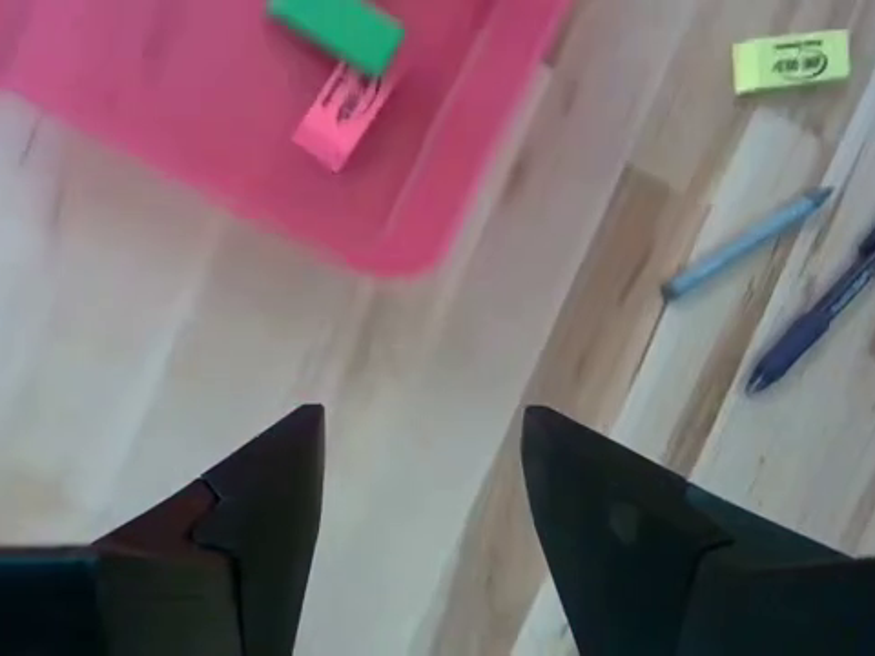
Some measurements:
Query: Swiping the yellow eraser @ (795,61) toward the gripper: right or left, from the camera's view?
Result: left
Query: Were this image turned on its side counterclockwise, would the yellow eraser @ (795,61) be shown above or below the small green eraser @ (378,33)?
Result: above
